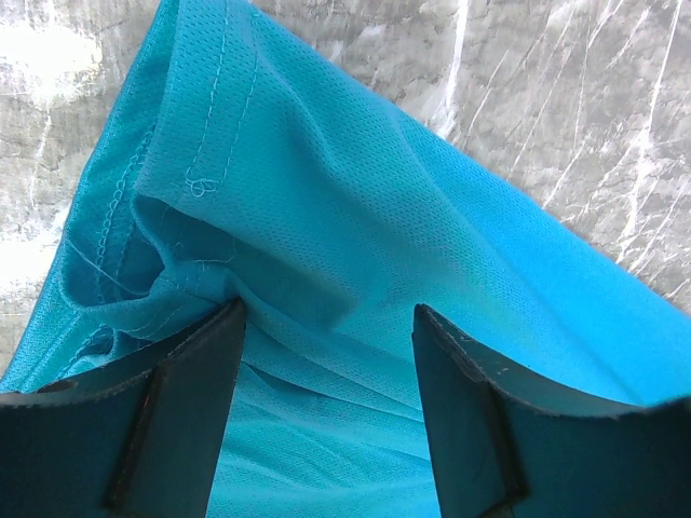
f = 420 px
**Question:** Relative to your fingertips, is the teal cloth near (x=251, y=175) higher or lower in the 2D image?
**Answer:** Higher

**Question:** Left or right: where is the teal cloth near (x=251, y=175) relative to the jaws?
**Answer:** Left

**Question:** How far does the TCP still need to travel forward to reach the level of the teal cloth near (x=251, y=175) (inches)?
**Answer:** 0.6 in

